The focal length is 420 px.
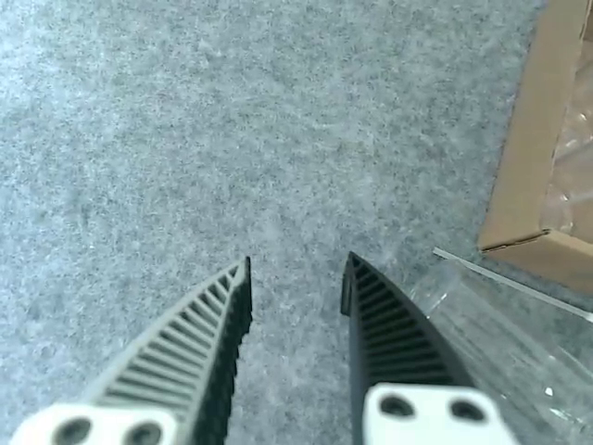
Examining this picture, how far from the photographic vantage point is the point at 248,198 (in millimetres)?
209

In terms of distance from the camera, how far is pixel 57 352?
7.69 inches

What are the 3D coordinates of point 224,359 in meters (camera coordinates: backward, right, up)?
(-0.100, -0.017, -0.032)

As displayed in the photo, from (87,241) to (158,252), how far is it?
3.5cm

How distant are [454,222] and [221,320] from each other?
14.6cm

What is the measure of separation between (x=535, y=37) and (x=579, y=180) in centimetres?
8.5

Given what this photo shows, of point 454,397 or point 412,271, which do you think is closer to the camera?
point 454,397

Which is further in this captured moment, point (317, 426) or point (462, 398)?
point (317, 426)

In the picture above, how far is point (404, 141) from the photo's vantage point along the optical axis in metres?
0.22

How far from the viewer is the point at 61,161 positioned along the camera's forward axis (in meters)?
0.21

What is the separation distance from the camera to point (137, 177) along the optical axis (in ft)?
0.69

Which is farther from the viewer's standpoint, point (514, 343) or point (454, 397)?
point (514, 343)

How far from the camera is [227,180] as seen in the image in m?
0.21

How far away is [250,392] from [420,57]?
193 millimetres

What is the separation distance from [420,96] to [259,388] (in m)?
0.17

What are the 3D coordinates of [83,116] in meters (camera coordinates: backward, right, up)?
(-0.216, -0.109, 0.057)

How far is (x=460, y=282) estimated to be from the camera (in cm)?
20.3

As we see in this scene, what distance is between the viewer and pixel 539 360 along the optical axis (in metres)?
0.20

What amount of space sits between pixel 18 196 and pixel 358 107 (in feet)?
0.58

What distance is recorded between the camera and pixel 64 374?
19.4 cm

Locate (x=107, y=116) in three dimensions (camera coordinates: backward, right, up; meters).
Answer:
(-0.216, -0.097, 0.057)
